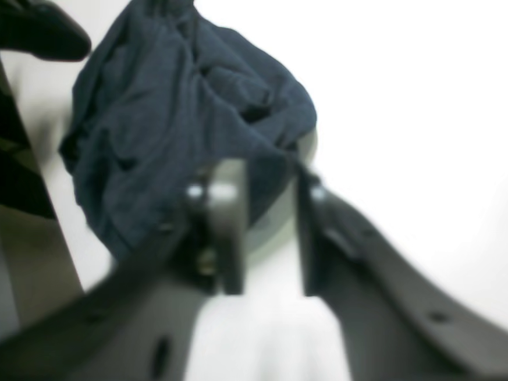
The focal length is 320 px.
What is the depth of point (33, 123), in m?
0.340
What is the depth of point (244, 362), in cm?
20.4
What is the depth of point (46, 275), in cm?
139.5
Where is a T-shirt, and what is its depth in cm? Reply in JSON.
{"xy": [174, 116], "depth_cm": 18.0}
